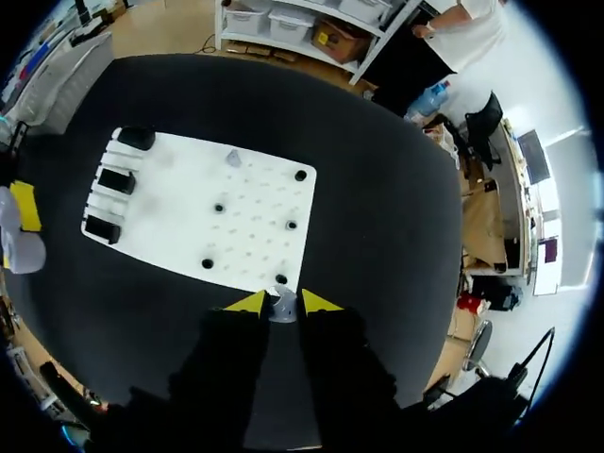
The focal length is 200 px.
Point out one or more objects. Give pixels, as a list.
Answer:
- earbud (282, 308)

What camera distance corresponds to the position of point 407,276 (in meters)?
0.260

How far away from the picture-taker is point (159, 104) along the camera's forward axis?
21.1 centimetres

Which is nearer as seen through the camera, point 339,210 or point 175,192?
point 175,192

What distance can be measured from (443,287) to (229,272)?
1.219 ft

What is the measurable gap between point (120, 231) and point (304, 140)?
26.1cm

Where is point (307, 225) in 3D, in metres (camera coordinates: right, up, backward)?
(0.019, -0.006, -0.228)

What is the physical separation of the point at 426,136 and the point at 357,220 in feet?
0.922

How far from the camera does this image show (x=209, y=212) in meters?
0.205

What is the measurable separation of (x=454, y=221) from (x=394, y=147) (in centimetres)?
21.1

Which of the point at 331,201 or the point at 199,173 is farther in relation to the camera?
the point at 331,201

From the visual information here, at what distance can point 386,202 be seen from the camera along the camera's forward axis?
267 millimetres

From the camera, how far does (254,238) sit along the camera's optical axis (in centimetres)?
21.2

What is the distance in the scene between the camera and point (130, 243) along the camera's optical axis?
17.6 cm

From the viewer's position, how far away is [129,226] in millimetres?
178

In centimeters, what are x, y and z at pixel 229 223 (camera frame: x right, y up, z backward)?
(-6.5, -0.3, -20.8)

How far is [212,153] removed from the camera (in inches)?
8.40

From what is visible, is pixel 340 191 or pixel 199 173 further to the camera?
pixel 340 191
